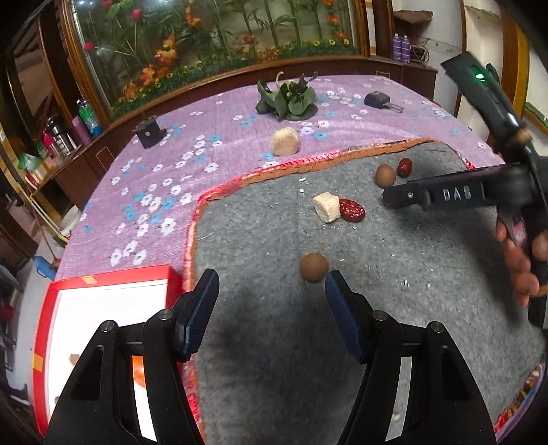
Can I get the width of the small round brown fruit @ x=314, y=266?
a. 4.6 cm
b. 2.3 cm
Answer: b
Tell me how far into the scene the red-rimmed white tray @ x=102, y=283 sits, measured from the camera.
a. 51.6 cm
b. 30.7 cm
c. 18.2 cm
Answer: c
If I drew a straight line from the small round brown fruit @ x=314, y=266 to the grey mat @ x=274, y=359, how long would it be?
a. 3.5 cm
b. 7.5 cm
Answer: b
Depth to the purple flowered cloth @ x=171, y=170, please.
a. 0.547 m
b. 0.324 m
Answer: b
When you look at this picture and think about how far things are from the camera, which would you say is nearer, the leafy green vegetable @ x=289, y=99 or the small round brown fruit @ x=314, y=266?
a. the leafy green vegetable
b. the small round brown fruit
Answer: b
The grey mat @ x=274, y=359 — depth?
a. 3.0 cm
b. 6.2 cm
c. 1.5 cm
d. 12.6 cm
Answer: d
